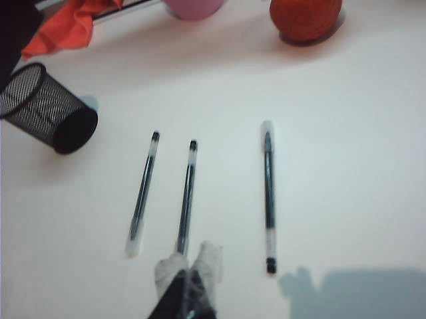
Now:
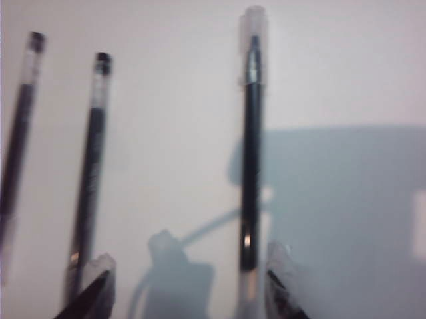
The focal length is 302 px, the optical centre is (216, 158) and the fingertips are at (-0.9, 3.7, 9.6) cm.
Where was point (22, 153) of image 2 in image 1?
[148, 189]
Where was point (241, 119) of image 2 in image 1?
[262, 167]
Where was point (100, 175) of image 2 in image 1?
[192, 196]
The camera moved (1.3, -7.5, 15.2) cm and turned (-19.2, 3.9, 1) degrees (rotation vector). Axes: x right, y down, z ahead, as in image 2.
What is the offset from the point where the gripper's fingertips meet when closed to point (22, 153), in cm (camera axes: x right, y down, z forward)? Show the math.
Match in image 1: (148, 189)
Lens distortion: small
With the camera's turn undone = (148, 189) rotated by (19.2, -3.9, -1) degrees = (124, 87)
Disparity in x = 124 - 22 = 102 px
Pixels from centre = 124 - 216 = -92 px
Depth = (focal length * move right - pixels from centre * move ahead) / disparity = (302 * 1.3 - (-92) * 15.2) / 102 = (392.6 - (-1398.4)) / 102 = 1791 / 102 = 17.6 cm
Right of the camera = (x - centre x) * depth / focal length = (22 - 216) * 17.6 / 302 = -11.3 cm
Down from the camera = (y - centre y) * depth / focal length = (153 - 158) * 17.6 / 302 = -0.3 cm
From the fingertips = (right, down, depth) - fingertips = (-11.3, -0.3, 17.6) - (-0.9, 3.7, 9.6) = (-10.4, -4.0, 8.0) cm
Would closing now pinch that exact spot? no
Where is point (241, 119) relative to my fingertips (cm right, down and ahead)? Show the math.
Match in image 1: (262, 167)
Lens distortion: small
With the camera's turn undone = (262, 167) rotated by (19.2, -3.9, -1) degrees = (242, 62)
Disparity in y = 62 - 119 = -57 px
Pixels from centre = 62 - 158 = -96 px
Depth = (focal length * move down - pixels from centre * move ahead) / disparity = (302 * (-7.5) - (-96) * 15.2) / (-57) = (-2265 - (-1459.2)) / (-57) = -805.8 / (-57) = 14.1 cm
Right of the camera = (x - centre x) * depth / focal length = (241 - 216) * 14.1 / 302 = 1.2 cm
Down from the camera = (y - centre y) * depth / focal length = (119 - 158) * 14.1 / 302 = -1.8 cm
From the fingertips = (right, down, depth) - fingertips = (1.2, -1.8, 14.1) - (-0.9, 3.7, 9.6) = (2.1, -5.5, 4.5) cm
Would closing now pinch that exact spot? no
